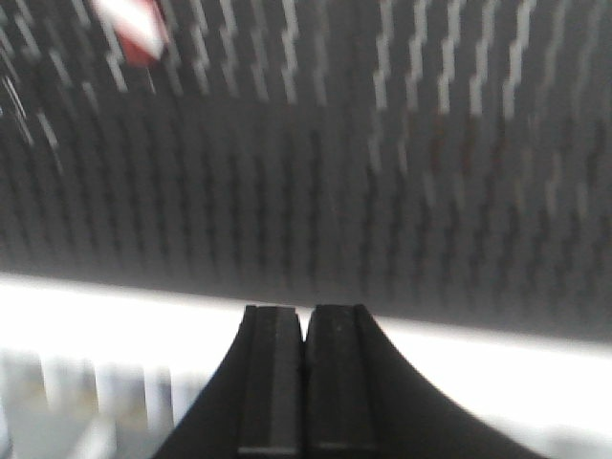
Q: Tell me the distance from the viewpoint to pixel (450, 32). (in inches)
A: Roughly 9.1 inches.
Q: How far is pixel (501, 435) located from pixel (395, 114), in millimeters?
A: Looks like 203 millimeters.
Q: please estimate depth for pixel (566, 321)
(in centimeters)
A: 28.1 centimeters, roughly.
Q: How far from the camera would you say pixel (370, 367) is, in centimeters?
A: Pixel (370, 367) sits about 8.5 centimeters away.
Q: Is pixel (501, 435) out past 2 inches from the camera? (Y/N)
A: Y
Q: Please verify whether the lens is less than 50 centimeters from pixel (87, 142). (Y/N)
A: Y
